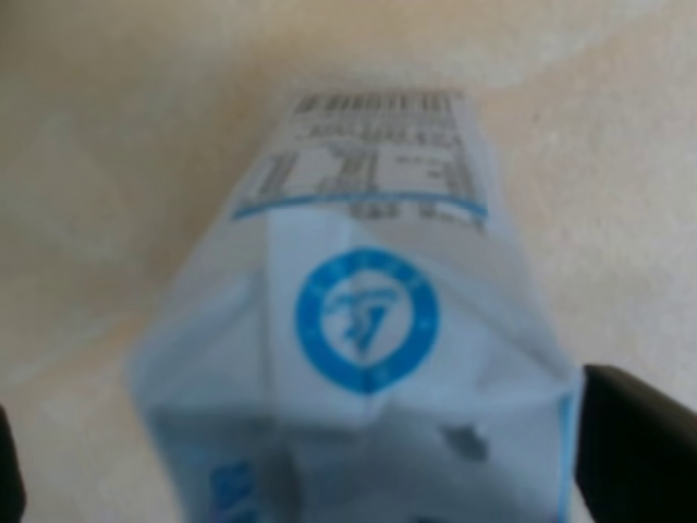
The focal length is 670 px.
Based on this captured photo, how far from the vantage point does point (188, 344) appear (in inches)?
2.44

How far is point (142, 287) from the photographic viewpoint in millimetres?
176

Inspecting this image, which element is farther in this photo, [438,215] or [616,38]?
[616,38]

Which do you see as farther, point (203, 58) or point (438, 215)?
point (203, 58)

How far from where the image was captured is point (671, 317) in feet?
0.536

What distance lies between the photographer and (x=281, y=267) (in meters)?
0.064

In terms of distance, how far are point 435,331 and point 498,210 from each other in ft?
0.334

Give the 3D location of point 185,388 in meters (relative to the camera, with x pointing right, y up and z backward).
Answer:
(-0.015, -0.010, -0.061)

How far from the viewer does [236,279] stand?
0.065 meters

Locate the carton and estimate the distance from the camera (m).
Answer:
(370, 361), 0.059 m

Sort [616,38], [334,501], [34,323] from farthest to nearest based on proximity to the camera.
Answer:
1. [34,323]
2. [616,38]
3. [334,501]

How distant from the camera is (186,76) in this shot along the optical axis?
0.489 ft

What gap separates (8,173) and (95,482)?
0.101 meters

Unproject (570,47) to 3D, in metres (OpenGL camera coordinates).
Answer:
(0.044, 0.046, -0.137)

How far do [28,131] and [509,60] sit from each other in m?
0.111

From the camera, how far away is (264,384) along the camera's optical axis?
6.0 cm

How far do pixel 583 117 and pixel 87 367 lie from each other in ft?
0.479

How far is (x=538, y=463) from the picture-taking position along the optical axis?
2.38 inches
